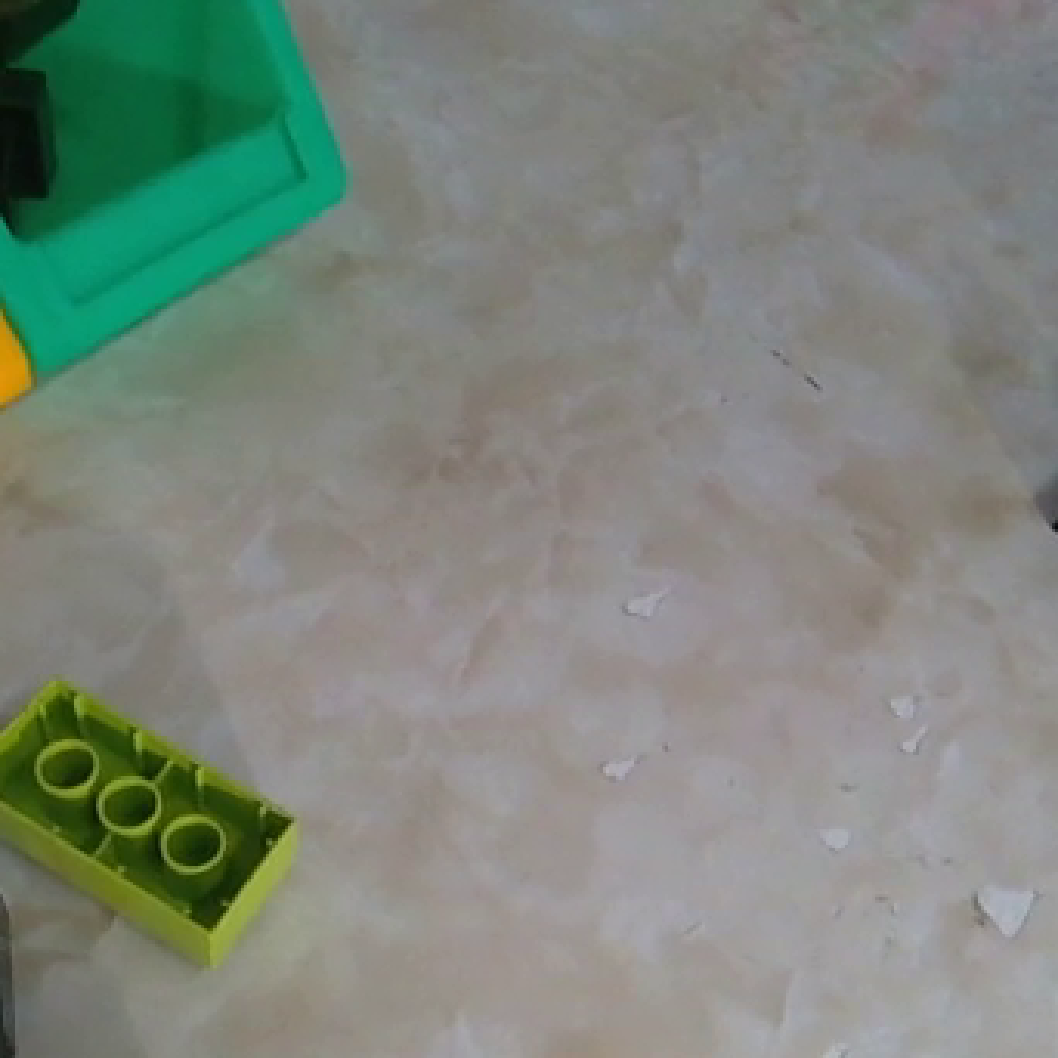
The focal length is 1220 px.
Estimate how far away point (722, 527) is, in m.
0.346
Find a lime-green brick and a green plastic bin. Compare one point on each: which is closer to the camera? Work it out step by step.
Lime-green brick: at (91, 796), depth ≈ 25.7 cm
Green plastic bin: at (134, 224), depth ≈ 32.0 cm
Compare the depths: 25.7 < 32.0
Closer: lime-green brick
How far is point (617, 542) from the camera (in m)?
0.338
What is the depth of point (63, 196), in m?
0.385
